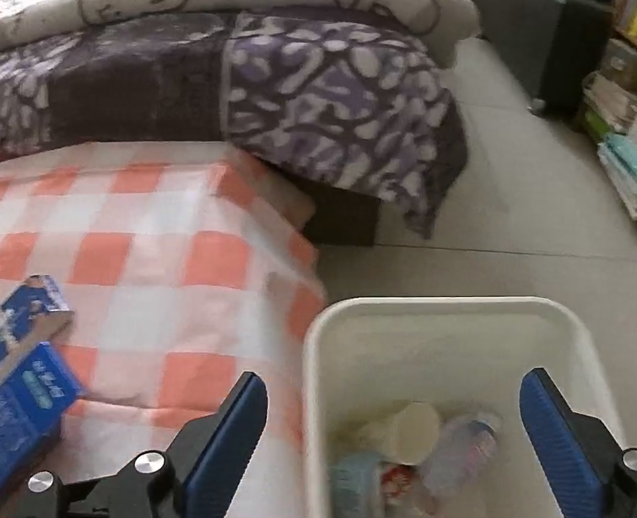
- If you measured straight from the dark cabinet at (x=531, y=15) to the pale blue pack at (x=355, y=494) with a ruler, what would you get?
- 1242 millimeters
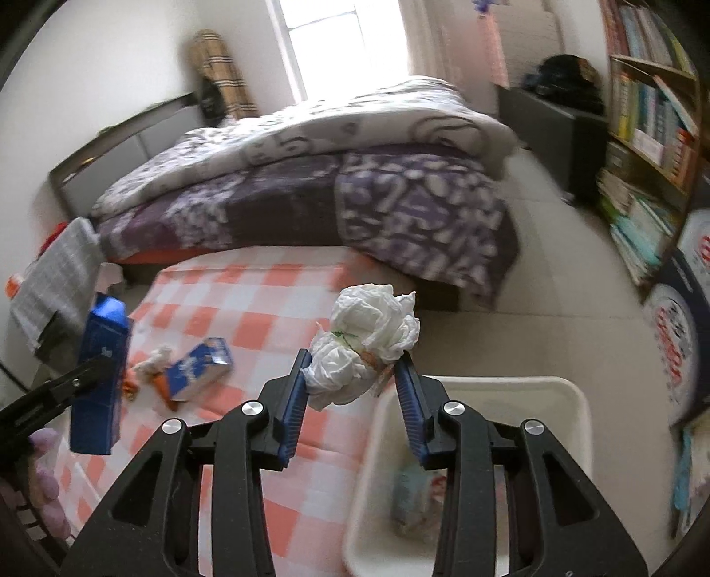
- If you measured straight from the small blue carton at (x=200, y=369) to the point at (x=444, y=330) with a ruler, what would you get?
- 486 millimeters
